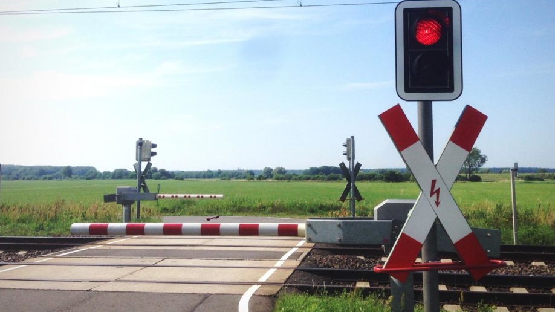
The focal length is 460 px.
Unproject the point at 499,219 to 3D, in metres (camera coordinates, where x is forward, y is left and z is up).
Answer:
(15.98, -7.80, -2.22)

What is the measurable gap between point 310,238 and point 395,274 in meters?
0.84

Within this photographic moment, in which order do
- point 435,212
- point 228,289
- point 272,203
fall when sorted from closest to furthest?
point 435,212 < point 228,289 < point 272,203

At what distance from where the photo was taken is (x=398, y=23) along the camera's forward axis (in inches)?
117

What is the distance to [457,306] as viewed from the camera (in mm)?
6321

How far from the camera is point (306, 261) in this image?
885cm

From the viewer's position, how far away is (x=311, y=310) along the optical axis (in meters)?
5.03

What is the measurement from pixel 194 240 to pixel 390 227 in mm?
9551

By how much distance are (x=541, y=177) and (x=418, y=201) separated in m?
74.7

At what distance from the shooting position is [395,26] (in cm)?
299

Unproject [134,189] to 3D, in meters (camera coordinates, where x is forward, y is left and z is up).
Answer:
(10.86, 3.39, -0.80)

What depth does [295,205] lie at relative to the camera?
78.3 ft

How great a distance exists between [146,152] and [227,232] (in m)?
12.2

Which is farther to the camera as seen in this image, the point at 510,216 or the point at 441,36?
the point at 510,216

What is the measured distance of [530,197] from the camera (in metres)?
34.1

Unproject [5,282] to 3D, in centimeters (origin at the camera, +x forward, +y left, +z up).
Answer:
(756, 449, -208)

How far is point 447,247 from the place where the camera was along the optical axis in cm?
310

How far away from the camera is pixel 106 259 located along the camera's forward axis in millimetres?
9452

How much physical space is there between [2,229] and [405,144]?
16606 mm

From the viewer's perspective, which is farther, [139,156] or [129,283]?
[139,156]

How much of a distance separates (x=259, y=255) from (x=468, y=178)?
2546 inches

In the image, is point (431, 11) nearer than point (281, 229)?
Yes

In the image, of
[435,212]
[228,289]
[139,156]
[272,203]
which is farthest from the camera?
[272,203]
